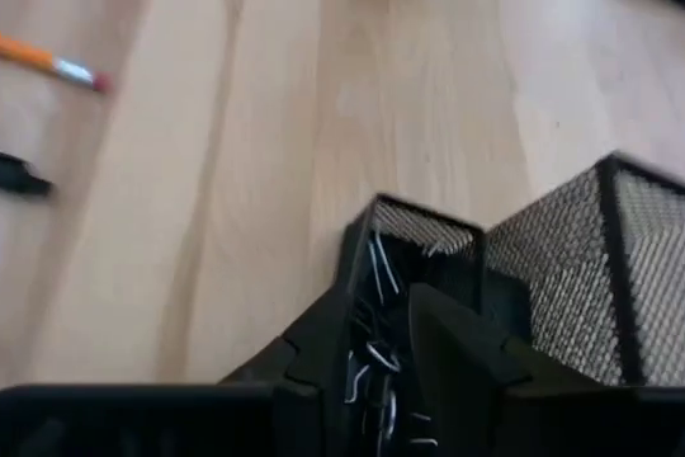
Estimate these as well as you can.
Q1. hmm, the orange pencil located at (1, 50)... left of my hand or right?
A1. left

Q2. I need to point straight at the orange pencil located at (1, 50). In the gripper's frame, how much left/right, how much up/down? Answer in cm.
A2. 15.2 centimeters to the left / 6.6 centimeters up

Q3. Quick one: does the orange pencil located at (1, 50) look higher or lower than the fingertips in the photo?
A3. higher

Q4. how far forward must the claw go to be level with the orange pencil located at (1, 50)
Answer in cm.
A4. around 9.1 centimeters

